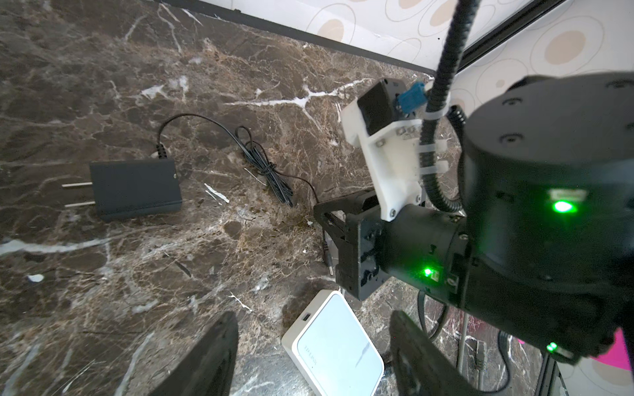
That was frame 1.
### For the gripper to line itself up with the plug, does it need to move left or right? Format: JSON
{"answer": "left"}

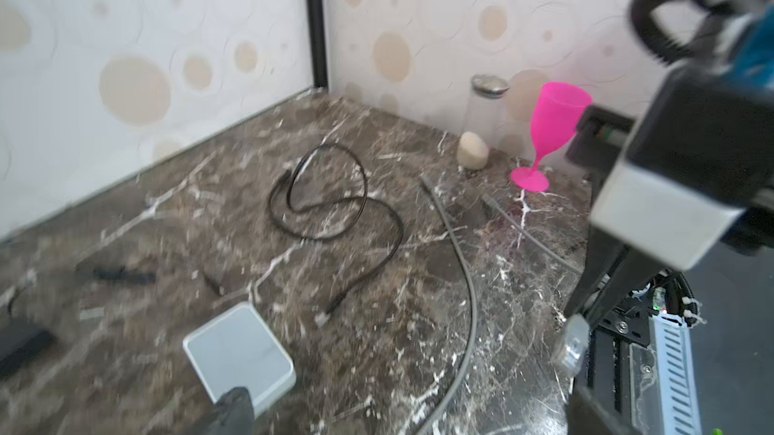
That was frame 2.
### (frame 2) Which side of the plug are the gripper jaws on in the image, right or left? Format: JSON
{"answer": "left"}

